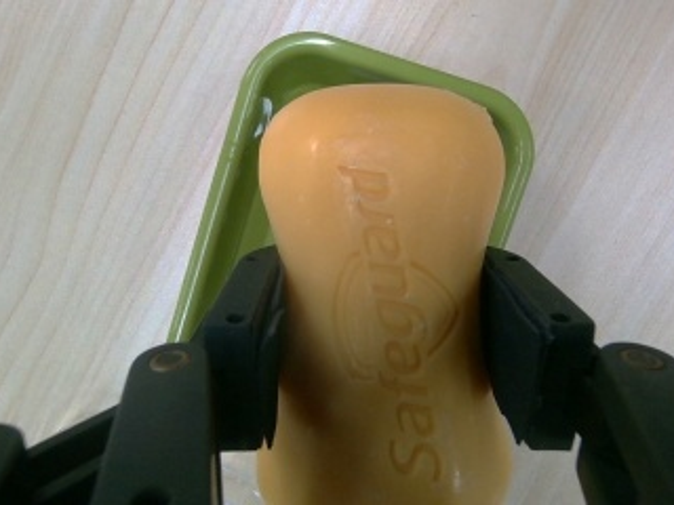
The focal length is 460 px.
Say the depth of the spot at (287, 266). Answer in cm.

8.3

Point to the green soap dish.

(236, 198)

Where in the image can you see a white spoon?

No white spoon visible.

